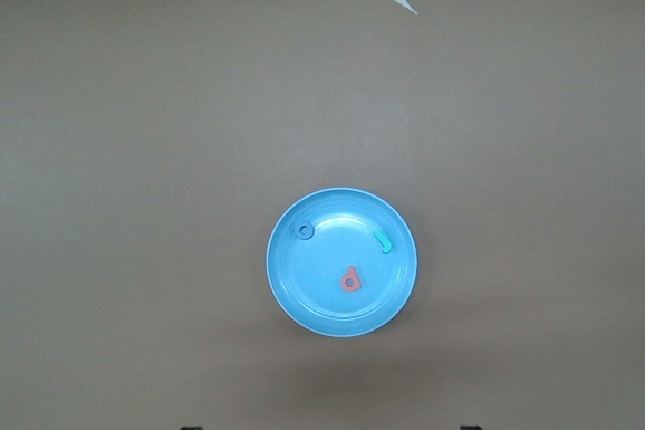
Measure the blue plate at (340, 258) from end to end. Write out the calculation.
True size ≈ 19.7 cm
Edges: (267, 262), (416, 262)
Apparent size = 416 − 267 = 149 px
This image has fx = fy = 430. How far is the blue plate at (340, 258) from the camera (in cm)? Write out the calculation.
Distance = focal length × true size ÷ apparent size = 430 × 19.7 ÷ 149 = 56.9 cm
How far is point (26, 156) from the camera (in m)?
0.576
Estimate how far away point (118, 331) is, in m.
0.609
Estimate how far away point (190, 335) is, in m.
0.609
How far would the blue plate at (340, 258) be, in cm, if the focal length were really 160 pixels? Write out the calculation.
Distance = focal length × true size ÷ apparent size = 160 × 19.7 ÷ 149 = 21.2 cm
